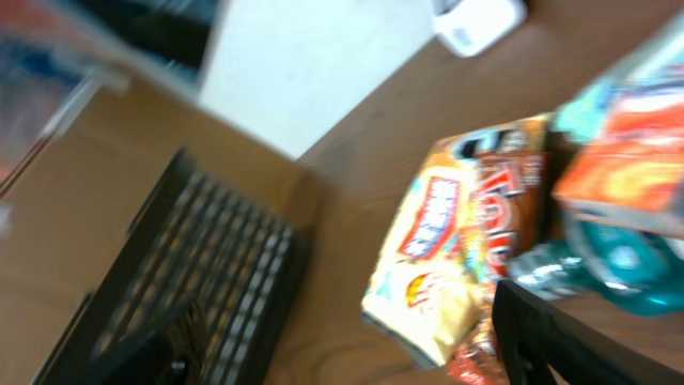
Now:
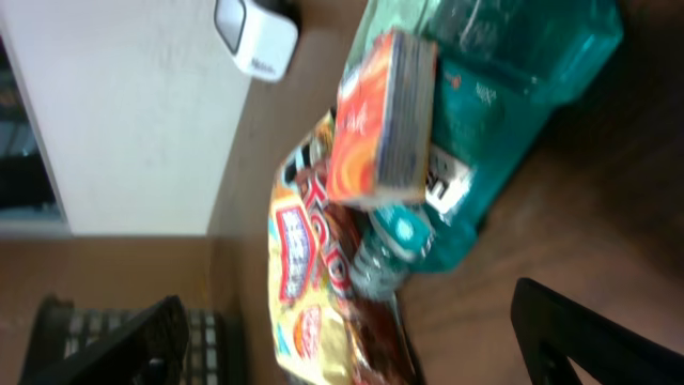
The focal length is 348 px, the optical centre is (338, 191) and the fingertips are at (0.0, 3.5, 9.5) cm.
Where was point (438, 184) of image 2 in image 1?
out of view
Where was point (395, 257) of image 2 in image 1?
[588, 275]
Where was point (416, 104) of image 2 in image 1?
out of view
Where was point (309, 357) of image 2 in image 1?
[420, 315]
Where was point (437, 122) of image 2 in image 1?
out of view
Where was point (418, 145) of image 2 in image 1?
out of view
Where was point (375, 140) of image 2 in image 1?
out of view
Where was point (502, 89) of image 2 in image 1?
out of view
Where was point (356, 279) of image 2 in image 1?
[517, 273]
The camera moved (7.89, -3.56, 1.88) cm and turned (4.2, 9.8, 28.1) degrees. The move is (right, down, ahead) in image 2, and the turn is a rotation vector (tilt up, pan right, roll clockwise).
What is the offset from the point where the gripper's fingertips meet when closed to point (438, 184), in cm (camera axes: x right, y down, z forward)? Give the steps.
Same point in image 1: out of view, so can't triangulate
Depth ≈ 15.2 cm
Right of the camera = (x - centre x) · depth / focal length = (438 - 338) · 15.2 / 348 = 4.4 cm
Down from the camera = (y - centre y) · depth / focal length = (184 - 191) · 15.2 / 348 = -0.3 cm
From the fingertips = (right, down, depth) - fingertips = (4.4, -0.3, 15.2) - (0.0, 3.5, 9.5) = (4.4, -3.8, 5.7) cm
Between the fingers? no
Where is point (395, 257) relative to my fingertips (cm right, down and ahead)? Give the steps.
Same point in image 1: (588, 275)
Lens distortion: small
Without the rotation = (588, 275) rotated by (-4.2, -9.8, -28.1) degrees = (524, 188)
Parallax in x = 524 - 395 = 129 px
Pixels from centre = 524 - 338 = 186 px
Depth = (focal length · move right - pixels from centre · move ahead) / parallax = (348 · 7.89 - 186 · 1.88) / 129 = (2745.72 - 349.68) / 129 = 2396.04 / 129 = 18.6 cm
Right of the camera = (x - centre x) · depth / focal length = (395 - 338) · 18.6 / 348 = 3.0 cm
Down from the camera = (y - centre y) · depth / focal length = (257 - 191) · 18.6 / 348 = 3.5 cm
From the fingertips = (right, down, depth) - fingertips = (3.0, 3.5, 18.6) - (0.0, 3.5, 9.5) = (3.0, 0.0, 9.1) cm
Between the fingers? no
